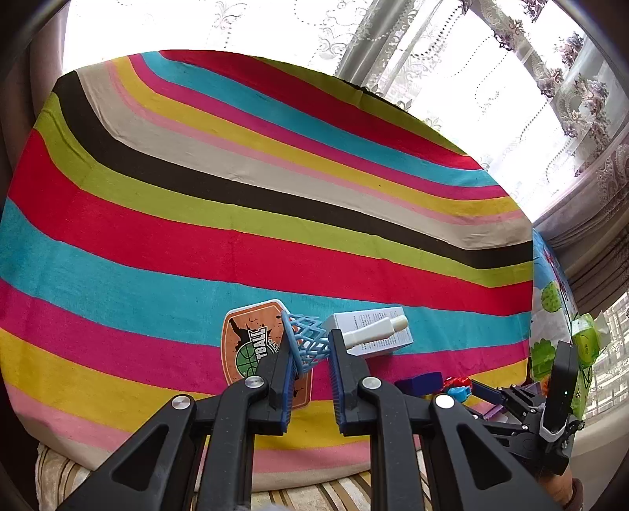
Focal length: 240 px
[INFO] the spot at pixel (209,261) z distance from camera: 9.1 in
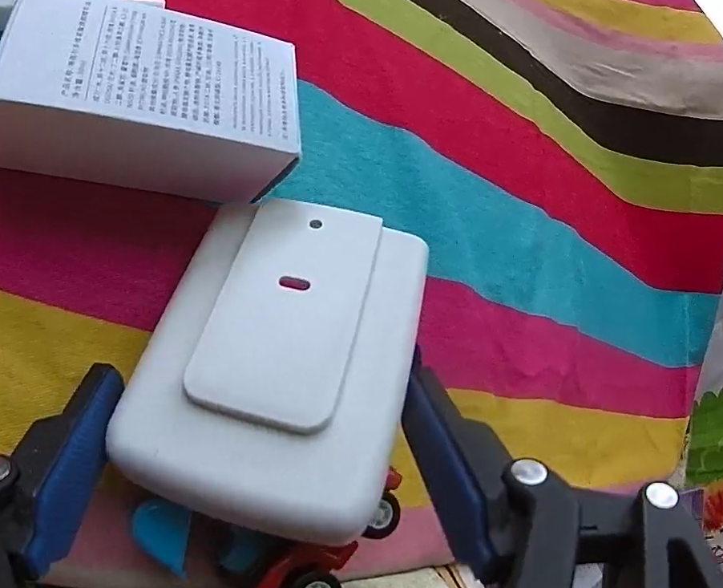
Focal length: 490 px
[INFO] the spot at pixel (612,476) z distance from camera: 10.3 in
